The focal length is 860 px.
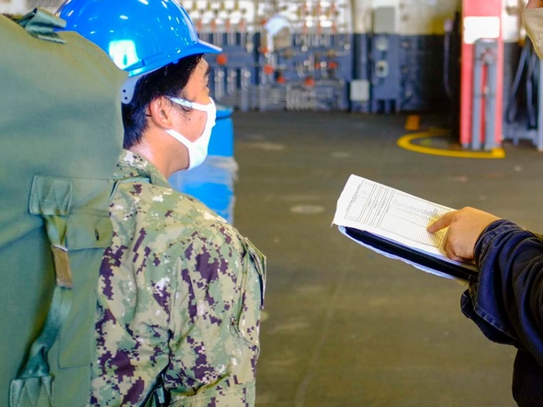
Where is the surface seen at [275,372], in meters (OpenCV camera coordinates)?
(0.02, 0.91, 4.63)

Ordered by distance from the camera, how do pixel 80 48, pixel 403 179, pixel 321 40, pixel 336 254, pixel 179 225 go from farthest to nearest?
pixel 321 40 > pixel 403 179 > pixel 336 254 > pixel 179 225 > pixel 80 48

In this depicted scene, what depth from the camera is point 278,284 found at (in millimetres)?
6049

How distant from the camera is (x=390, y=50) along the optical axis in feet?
51.0

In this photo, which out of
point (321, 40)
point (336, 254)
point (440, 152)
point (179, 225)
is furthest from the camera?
point (321, 40)

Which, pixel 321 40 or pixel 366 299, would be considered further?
pixel 321 40

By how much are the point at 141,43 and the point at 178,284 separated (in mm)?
634

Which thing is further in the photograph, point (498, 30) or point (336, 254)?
point (498, 30)

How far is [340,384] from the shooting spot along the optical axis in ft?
14.6

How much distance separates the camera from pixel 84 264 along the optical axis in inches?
52.8

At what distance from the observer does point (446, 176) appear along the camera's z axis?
9412 mm

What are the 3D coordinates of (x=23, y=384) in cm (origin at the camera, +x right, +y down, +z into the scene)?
(-37, 27, 131)

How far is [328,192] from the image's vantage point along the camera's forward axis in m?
8.91

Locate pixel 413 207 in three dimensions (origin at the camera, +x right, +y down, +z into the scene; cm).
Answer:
(33, 1, 195)

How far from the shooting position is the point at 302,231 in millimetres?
7422

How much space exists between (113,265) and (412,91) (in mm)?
14659

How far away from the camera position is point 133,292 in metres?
1.58

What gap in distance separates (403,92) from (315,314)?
10.9 meters

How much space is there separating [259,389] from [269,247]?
259 centimetres

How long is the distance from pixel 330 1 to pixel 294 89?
1775mm

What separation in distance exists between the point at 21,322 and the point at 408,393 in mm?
3274

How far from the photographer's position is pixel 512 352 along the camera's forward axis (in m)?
4.80

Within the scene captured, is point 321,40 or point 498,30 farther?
point 321,40
